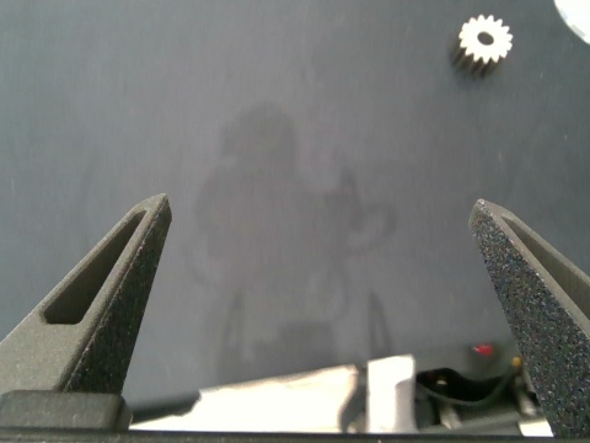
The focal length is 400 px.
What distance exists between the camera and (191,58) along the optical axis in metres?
0.35

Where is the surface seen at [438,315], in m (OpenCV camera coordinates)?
(0.111, 0.073, 0.311)

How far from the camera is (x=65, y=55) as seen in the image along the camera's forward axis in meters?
0.35

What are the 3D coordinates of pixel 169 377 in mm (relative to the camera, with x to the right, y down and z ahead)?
(-96, 119, 301)

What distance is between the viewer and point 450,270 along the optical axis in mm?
317

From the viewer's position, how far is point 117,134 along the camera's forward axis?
0.34 meters

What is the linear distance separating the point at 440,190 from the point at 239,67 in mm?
204

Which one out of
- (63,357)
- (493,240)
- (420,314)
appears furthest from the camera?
(420,314)

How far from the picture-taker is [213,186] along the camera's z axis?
33.1 centimetres

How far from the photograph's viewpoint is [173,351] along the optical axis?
30.5 cm

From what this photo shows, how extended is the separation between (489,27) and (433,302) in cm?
23.1

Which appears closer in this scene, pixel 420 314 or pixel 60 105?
pixel 420 314

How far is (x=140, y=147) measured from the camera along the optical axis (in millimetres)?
337

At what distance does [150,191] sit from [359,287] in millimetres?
188

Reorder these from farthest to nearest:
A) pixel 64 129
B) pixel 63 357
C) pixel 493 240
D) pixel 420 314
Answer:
pixel 64 129 → pixel 420 314 → pixel 493 240 → pixel 63 357

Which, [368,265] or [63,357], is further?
[368,265]

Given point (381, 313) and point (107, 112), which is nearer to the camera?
point (381, 313)

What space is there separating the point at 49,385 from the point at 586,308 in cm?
10.8

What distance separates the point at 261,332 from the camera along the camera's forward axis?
30.8 centimetres

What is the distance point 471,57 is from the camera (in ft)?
1.09

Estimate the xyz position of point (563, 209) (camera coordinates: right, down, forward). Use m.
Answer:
(0.219, -0.010, 0.327)

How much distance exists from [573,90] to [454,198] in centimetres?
14.7

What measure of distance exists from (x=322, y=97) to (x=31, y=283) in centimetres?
28.5
